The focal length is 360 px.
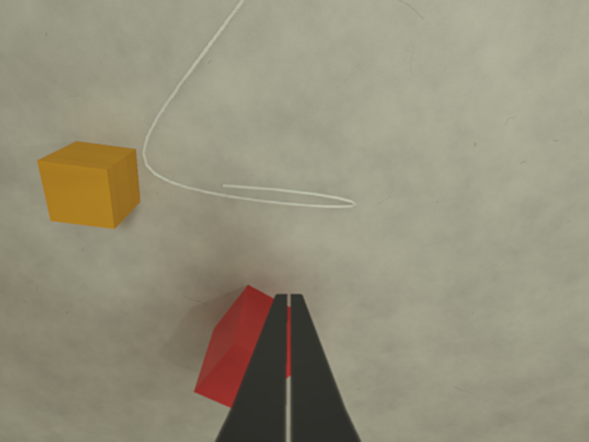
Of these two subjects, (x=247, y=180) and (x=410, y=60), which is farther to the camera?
(x=247, y=180)

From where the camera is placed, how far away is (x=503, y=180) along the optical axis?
12.87 inches

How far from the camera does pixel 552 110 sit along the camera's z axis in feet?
0.973

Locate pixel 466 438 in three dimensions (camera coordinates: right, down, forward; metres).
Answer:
(0.243, 0.308, 0.511)

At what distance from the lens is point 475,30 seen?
0.890ft

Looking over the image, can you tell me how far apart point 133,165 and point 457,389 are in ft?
1.523

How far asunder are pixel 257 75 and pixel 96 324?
346 millimetres

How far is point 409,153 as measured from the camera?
31.8 centimetres

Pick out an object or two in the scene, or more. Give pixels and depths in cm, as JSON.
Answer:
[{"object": "cube", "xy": [90, 184], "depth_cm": 28.4}, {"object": "block", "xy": [236, 346], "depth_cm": 32.2}]

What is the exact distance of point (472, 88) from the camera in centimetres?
29.1

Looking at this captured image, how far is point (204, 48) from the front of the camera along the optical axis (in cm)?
28.1

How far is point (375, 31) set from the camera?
0.899 ft

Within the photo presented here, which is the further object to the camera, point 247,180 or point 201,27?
point 247,180

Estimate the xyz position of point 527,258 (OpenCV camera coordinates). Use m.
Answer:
(0.236, 0.038, 0.365)

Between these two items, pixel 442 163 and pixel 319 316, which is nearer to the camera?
pixel 442 163

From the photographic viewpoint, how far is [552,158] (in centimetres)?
31.6

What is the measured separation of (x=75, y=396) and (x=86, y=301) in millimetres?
181

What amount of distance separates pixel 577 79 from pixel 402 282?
23.0 cm
